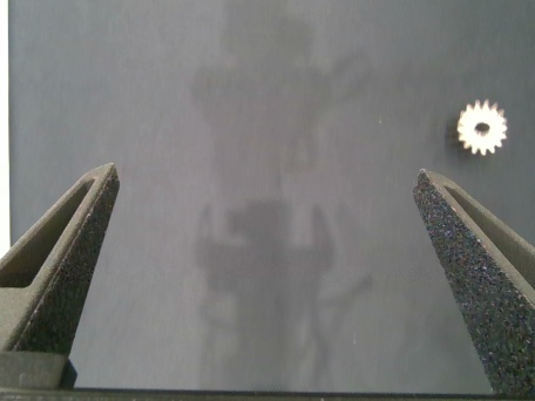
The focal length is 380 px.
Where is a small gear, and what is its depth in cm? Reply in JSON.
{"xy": [481, 129], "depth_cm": 34.6}
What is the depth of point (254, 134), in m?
0.38
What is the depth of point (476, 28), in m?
0.36
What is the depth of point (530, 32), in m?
0.36
